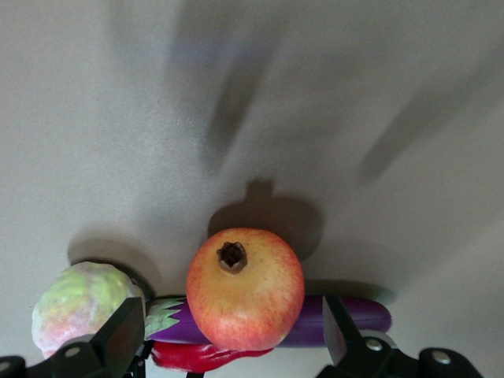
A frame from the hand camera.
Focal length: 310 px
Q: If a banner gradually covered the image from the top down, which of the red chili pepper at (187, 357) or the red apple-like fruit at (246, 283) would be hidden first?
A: The red apple-like fruit.
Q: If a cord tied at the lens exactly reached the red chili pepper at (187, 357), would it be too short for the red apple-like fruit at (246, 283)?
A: No.
